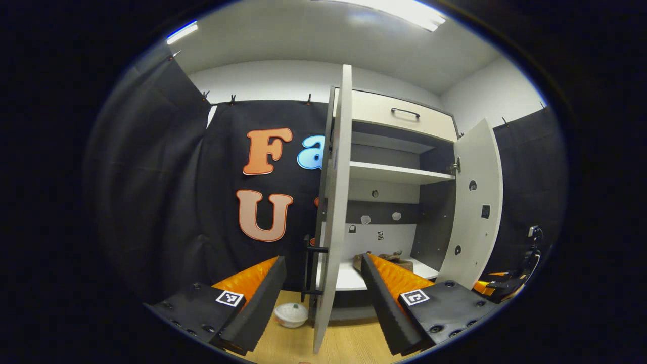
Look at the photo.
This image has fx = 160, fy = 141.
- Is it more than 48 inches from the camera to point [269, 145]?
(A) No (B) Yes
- (A)
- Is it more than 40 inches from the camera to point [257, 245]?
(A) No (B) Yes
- (A)
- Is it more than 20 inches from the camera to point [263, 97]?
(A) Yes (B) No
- (A)
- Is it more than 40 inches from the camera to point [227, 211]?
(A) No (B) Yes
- (A)
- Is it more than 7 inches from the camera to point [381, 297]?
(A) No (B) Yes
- (A)
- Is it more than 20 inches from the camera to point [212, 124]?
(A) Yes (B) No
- (A)
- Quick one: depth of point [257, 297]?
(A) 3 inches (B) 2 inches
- (A)
